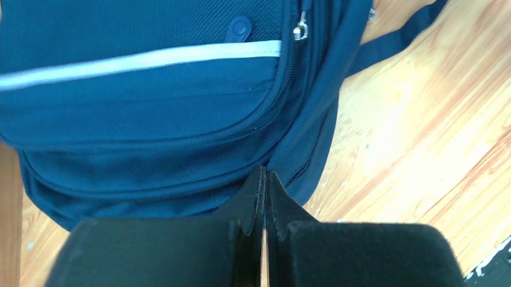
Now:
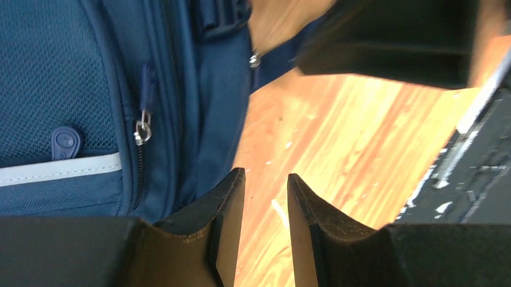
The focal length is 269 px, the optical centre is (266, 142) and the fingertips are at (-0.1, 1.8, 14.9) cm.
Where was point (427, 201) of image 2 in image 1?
[497, 274]
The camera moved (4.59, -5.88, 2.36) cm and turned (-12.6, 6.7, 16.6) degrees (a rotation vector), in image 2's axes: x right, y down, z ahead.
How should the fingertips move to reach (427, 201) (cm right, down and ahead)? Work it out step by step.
Match in image 1: (497, 274)
Lens distortion: small
Without the rotation = (497, 274) rotated by (12.6, -6.7, -16.6) degrees = (453, 144)
Shift in y = 144 − 201 = -57 px
Pixels from centre = 144 − 142 = 2 px
Depth = (focal length × move down − pixels from centre × move ahead) ÷ shift = (269 × (-5.88) − 2 × 2.36) ÷ (-57) = (-1581.72 − 4.72) ÷ (-57) = -1586.44 ÷ (-57) = 27.8 cm
Right of the camera ≈ 16.9 cm
Down from the camera ≈ 6.2 cm
From the fingertips = (right, down, depth) − fingertips = (16.9, 6.2, 27.8) − (-0.1, 1.8, 14.9) = (17.0, 4.4, 12.9) cm
Between the fingers? no
